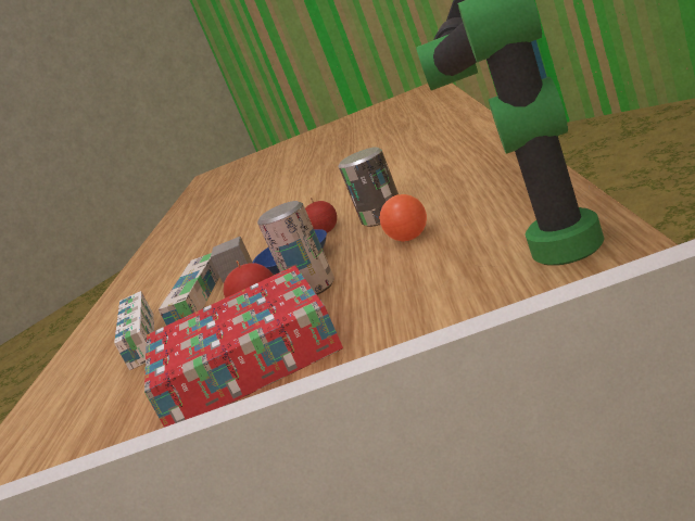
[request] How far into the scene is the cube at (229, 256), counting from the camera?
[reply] 116.6cm
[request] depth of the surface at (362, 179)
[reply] 111.4cm
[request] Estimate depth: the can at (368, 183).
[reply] 111.6cm
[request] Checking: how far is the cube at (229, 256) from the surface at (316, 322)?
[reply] 42.6cm
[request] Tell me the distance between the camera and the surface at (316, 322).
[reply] 77.7cm
